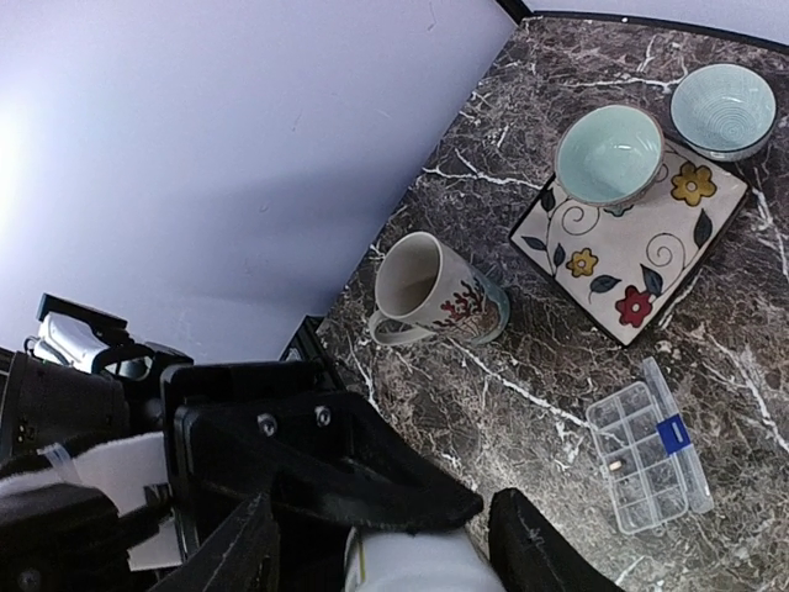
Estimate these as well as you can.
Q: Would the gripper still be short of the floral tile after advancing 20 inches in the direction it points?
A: No
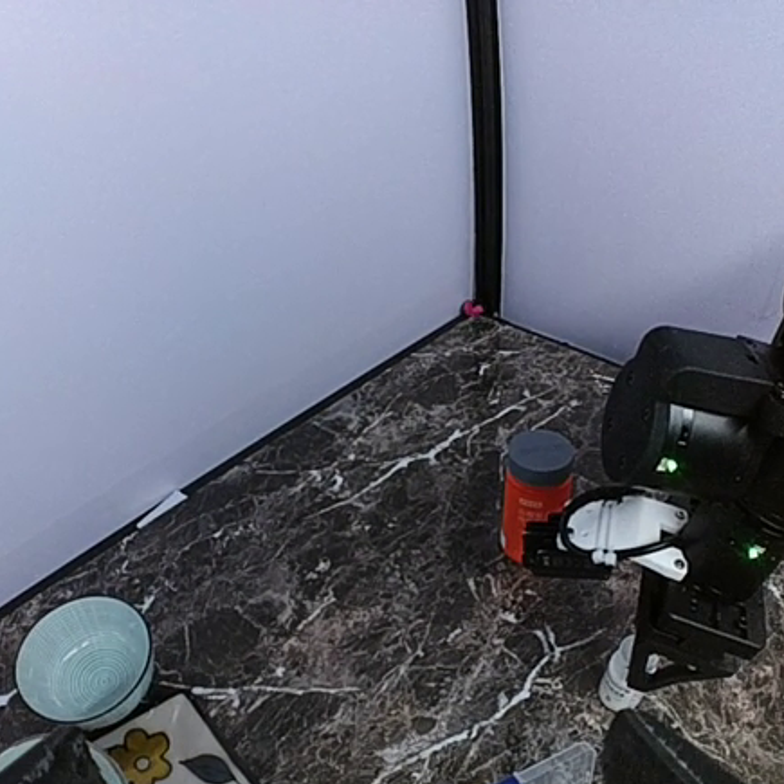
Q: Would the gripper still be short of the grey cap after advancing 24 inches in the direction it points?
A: No
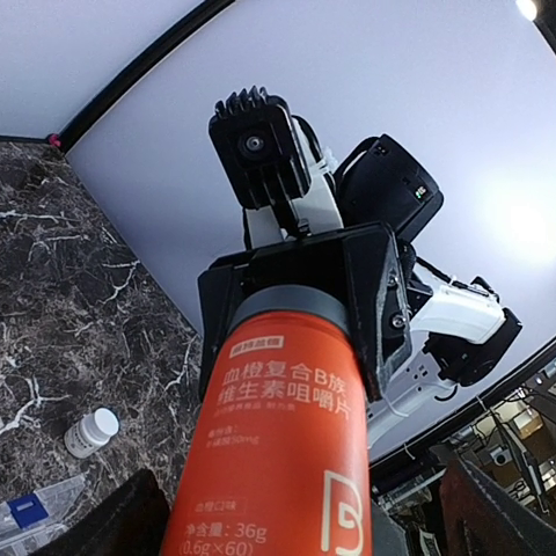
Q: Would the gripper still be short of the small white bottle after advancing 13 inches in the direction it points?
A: No
